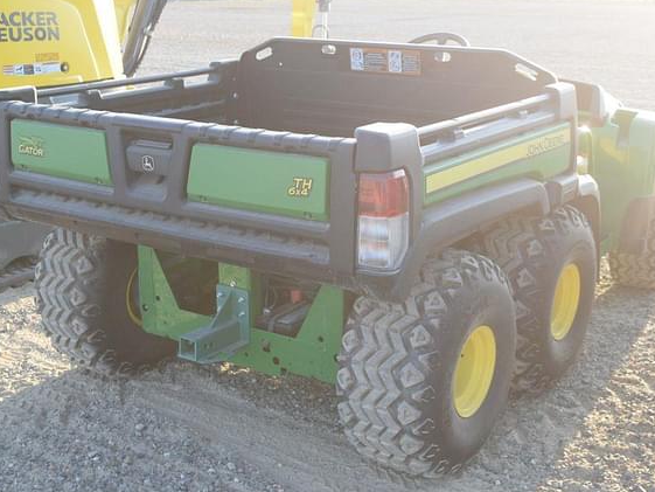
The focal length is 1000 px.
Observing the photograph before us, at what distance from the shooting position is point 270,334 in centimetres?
402

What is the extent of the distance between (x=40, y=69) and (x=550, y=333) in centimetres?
346

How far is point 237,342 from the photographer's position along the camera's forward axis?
406 centimetres

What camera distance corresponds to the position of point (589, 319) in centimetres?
488

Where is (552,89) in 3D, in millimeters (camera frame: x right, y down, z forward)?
(971, -674, 4314)

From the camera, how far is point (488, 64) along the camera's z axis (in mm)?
4873

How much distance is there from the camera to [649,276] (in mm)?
5947

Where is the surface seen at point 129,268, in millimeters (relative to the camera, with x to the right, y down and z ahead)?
(-908, 101, 4585)

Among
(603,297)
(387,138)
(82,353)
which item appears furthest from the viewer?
(603,297)

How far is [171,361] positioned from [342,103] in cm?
160

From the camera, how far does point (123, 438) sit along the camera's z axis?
4.19 meters

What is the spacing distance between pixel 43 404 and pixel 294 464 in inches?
49.4

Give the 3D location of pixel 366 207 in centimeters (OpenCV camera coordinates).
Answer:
(13, -13, 326)

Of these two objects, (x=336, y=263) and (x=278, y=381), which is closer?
(x=336, y=263)

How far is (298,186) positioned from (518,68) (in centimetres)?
189

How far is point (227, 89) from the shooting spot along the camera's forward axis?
5.33 m

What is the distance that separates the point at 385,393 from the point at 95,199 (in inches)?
53.1

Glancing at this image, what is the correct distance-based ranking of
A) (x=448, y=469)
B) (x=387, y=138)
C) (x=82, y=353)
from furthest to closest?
(x=82, y=353)
(x=448, y=469)
(x=387, y=138)

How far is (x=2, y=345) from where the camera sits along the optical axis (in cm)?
524

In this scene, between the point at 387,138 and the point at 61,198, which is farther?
the point at 61,198

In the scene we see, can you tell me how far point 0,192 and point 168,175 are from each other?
91 cm

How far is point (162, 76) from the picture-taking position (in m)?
4.78
